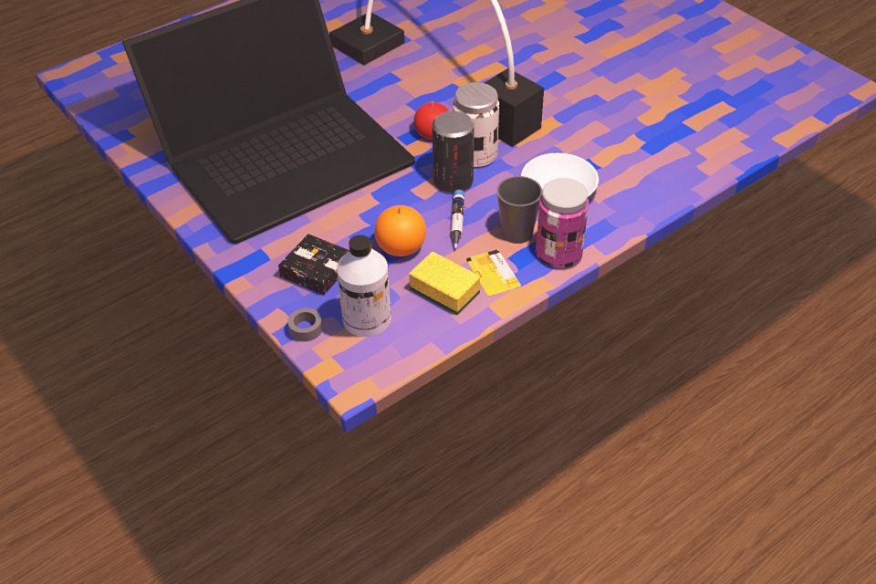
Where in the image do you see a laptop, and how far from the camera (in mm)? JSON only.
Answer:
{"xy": [258, 113], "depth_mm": 1805}

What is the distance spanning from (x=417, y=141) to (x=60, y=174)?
1417 millimetres

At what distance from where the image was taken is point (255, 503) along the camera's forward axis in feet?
6.891

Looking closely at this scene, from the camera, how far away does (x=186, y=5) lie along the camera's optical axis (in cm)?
340.4

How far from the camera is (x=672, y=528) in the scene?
6.718 feet

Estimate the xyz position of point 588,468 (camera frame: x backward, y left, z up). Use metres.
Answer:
(-2.147, -0.308, -0.362)

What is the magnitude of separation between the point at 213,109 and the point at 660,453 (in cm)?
113.4

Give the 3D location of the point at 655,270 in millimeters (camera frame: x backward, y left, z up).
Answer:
(-2539, -528, 52)

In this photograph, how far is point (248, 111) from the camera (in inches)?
70.68

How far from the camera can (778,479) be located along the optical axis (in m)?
2.123

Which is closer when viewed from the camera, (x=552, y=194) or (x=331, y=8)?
(x=552, y=194)

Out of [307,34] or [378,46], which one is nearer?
[307,34]

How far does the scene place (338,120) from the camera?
5.982ft

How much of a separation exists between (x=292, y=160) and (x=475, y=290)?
1.412ft

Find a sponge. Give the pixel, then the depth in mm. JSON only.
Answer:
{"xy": [444, 283], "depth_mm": 1516}

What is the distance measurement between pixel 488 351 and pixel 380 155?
0.742m

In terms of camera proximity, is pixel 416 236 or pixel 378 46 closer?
pixel 416 236

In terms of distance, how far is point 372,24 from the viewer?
2002mm

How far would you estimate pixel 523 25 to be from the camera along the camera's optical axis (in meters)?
2.050
